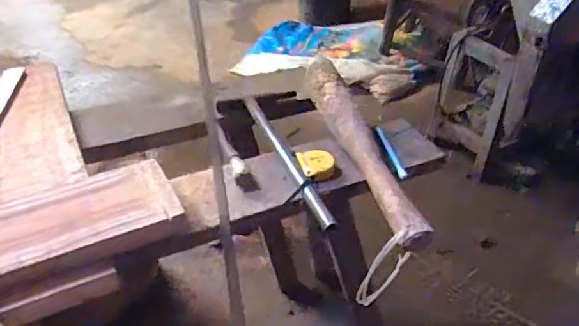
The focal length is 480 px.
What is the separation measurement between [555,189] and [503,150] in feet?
0.57

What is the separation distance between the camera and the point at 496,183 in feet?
4.79

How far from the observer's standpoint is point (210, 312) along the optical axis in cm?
120.5

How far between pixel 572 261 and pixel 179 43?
205.6cm

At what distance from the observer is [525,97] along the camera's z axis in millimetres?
1273

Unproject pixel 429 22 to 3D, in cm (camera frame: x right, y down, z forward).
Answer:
(57.9, -57.9, 198.7)

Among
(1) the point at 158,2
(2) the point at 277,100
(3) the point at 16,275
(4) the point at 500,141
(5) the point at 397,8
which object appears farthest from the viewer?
(1) the point at 158,2

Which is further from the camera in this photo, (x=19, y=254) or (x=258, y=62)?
(x=258, y=62)

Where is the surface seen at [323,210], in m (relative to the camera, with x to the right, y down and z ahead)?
(0.048, 0.068, 0.684)

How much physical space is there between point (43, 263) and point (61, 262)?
0.02 m

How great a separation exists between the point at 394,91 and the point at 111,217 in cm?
145.6

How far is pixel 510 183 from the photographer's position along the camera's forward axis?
1415 millimetres

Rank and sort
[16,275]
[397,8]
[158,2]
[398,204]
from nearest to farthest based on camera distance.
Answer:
[16,275], [398,204], [397,8], [158,2]

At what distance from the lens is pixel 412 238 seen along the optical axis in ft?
2.07

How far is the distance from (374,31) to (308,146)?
154.6cm

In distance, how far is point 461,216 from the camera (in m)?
1.56

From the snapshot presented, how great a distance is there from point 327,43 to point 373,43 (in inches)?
8.75

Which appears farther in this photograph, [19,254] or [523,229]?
[523,229]

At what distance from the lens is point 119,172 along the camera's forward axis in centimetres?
69.9

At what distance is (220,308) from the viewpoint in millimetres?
1204

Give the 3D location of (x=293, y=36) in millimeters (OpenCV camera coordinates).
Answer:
(16, -593, 2252)

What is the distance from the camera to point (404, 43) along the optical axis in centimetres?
200.6

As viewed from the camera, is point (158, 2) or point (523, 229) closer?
point (523, 229)
